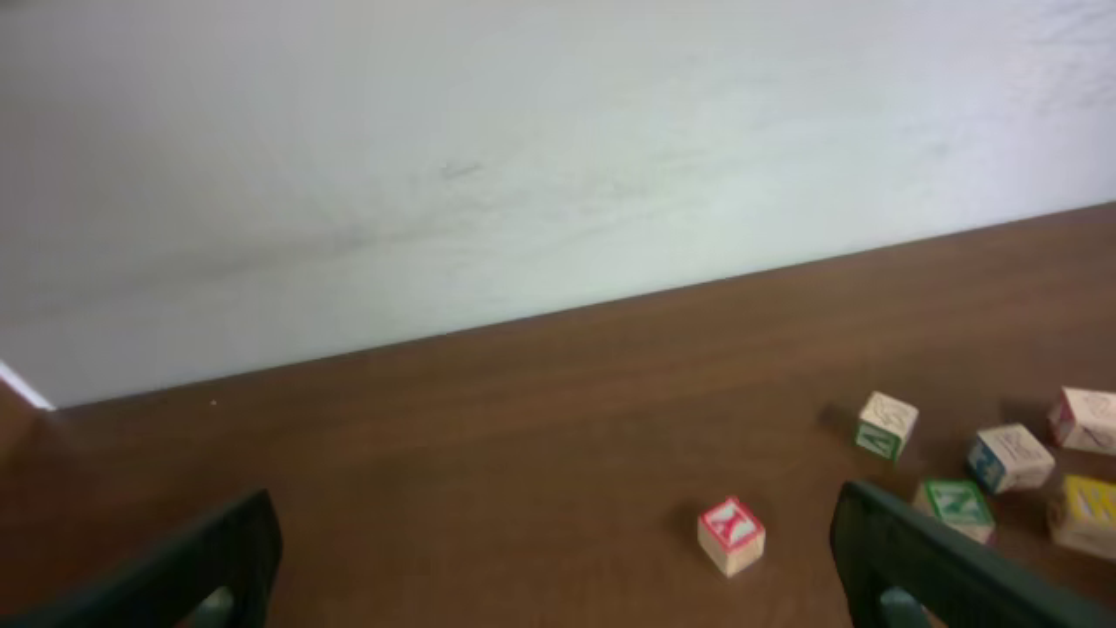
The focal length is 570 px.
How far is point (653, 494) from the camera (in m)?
0.420
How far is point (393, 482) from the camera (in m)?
0.469
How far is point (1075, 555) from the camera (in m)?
0.341
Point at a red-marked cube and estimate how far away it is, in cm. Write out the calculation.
Location: (729, 529)
Edges: (711, 510), (753, 562)
Size in pixels = sqrt((753 - 711)^2 + (562 - 510)^2) = 67 px
Real size ≈ 4.2 cm
Depth = focal length * real size / size in pixels = 570 * 4.2 / 67 = 35.7 cm
